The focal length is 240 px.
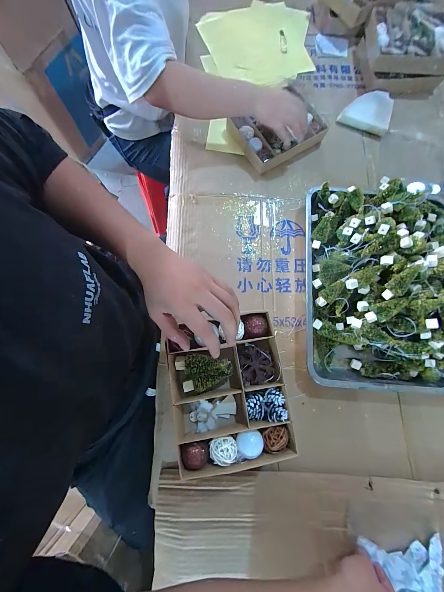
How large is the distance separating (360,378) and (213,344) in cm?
36.8

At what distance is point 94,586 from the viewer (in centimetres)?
24.1

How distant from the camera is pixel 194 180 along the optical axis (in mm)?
599

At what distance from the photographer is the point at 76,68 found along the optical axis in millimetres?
1065

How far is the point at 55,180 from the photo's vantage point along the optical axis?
30.2 cm

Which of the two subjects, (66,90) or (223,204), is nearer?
(223,204)

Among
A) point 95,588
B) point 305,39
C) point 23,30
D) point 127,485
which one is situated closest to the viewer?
point 95,588

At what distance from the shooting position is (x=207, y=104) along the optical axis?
19.43 inches

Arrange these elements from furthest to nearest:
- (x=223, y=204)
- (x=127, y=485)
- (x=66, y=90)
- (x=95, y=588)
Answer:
1. (x=66, y=90)
2. (x=223, y=204)
3. (x=127, y=485)
4. (x=95, y=588)

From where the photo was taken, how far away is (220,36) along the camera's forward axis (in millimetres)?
712

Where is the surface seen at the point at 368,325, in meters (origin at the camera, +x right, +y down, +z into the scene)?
(0.281, 0.055, 0.463)

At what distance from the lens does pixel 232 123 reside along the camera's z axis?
591 millimetres

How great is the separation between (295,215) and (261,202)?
0.090 meters

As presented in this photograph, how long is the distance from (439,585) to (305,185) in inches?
32.19

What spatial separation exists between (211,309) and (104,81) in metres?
0.756

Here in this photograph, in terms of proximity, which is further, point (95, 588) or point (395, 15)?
point (395, 15)

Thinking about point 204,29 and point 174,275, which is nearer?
point 174,275

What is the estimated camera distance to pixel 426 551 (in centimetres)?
43.0

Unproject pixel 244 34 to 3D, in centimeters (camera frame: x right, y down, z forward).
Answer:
(6.7, -78.9, 70.1)

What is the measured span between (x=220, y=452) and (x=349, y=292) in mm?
385

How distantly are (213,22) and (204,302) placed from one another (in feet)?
3.059

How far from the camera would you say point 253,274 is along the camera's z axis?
560 millimetres

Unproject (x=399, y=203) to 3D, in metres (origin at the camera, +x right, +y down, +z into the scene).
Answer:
(0.352, -0.186, 0.477)
